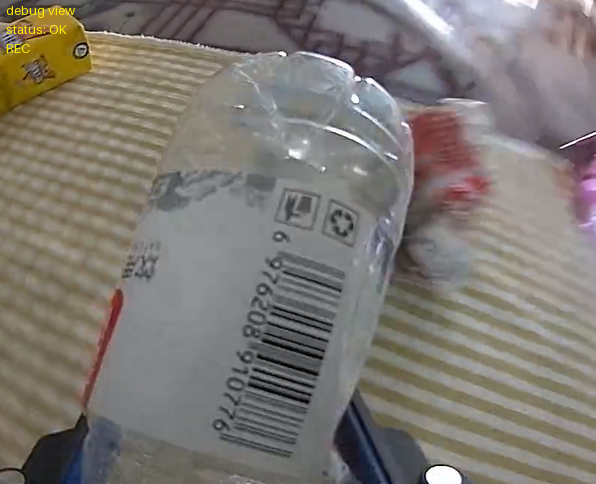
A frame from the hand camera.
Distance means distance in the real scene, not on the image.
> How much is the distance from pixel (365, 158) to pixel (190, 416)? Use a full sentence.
From pixel (365, 158) to pixel (190, 416) it is 6.0cm.
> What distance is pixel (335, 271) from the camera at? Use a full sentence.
Relative to the camera, pixel (335, 271) sits at a depth of 8.3cm.
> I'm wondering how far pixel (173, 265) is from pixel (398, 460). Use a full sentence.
The direct distance between pixel (398, 460) and pixel (173, 265) works out to 5.7cm.
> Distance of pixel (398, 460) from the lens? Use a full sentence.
The camera sees pixel (398, 460) at a depth of 8.1cm.
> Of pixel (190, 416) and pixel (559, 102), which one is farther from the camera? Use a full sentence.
Comparing pixel (190, 416) and pixel (559, 102), the more distant object is pixel (559, 102).
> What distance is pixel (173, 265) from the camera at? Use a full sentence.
Pixel (173, 265) sits 8.1cm from the camera.
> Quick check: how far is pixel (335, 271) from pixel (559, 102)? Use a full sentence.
The distance separating pixel (335, 271) and pixel (559, 102) is roughly 34.0cm.
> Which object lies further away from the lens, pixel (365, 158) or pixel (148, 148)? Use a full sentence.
Comparing pixel (148, 148) and pixel (365, 158), the more distant object is pixel (148, 148).
